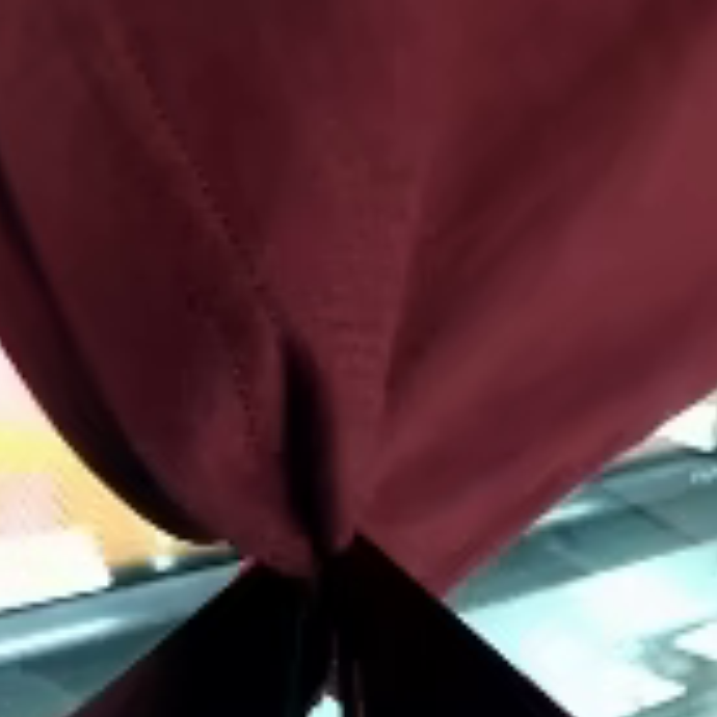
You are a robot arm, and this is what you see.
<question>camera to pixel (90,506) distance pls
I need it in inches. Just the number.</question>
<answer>10.6</answer>
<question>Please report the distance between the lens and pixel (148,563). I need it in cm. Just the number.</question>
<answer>28.7</answer>
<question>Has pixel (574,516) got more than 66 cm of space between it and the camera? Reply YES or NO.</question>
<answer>NO</answer>
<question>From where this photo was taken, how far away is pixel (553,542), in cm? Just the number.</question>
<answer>36.9</answer>
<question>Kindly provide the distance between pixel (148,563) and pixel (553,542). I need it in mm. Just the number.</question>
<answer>134</answer>
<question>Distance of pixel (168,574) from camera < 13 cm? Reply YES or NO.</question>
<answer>NO</answer>
